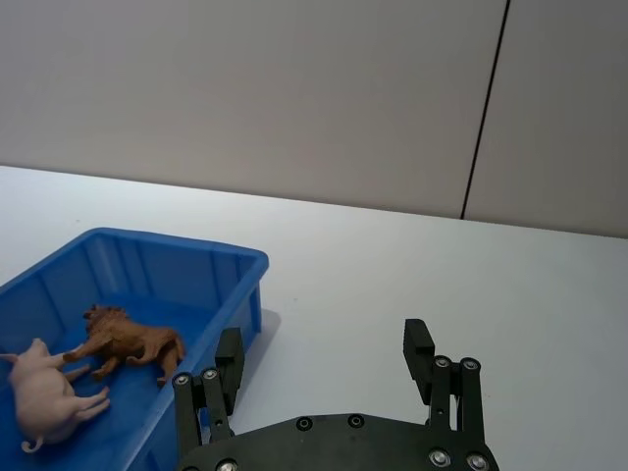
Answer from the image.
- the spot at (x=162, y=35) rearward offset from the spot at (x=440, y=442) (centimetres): 42
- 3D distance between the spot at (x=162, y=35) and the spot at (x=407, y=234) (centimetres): 42
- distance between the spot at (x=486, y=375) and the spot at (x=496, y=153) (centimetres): 29
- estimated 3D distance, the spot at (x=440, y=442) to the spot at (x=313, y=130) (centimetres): 47
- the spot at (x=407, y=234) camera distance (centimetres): 49
